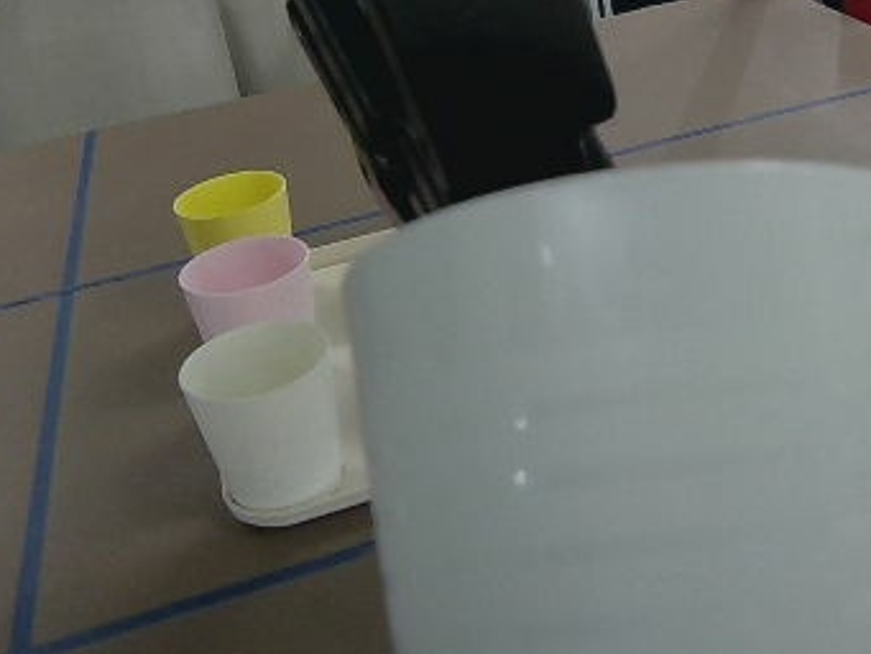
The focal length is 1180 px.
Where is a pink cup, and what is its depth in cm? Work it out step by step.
Location: (241, 282)
Edge pixels: (184, 295), (310, 273)
Size in the image = sqrt((310 - 184)**2 + (295 - 273)**2) = 128 px
True size ~ 7.2 cm
Depth = focal length * true size / size in the image = 1180 * 7.2 / 128 = 66.4 cm
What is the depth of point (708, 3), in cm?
140.0
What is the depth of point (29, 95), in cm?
176.9
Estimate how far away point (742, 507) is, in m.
0.13
